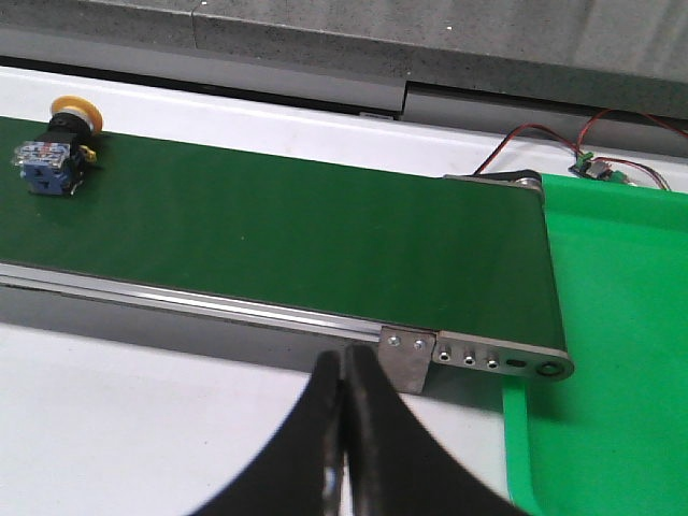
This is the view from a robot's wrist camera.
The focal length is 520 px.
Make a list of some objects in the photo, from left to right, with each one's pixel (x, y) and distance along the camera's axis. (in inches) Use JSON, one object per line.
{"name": "dark green metal platform", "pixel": [411, 251], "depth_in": 14.2}
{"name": "bright green tray", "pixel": [610, 439], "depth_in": 13.4}

